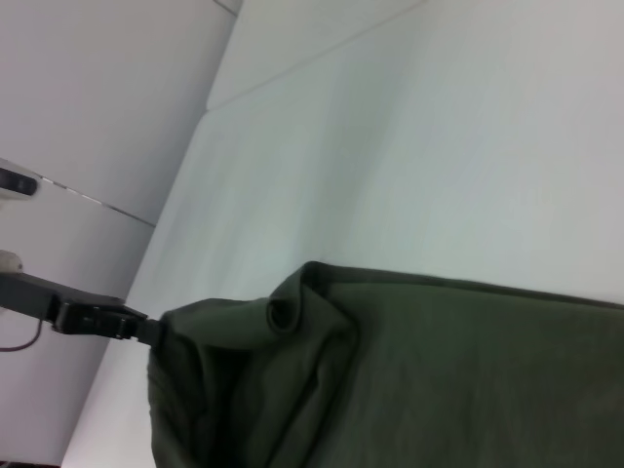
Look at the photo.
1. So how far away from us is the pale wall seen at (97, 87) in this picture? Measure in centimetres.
97.3
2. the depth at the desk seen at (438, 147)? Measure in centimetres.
45.9
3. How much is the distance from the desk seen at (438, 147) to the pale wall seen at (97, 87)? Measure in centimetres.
70.8
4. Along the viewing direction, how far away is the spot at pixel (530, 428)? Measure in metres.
0.302
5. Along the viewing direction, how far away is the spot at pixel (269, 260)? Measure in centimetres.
60.6
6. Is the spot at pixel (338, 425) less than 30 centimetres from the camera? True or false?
false
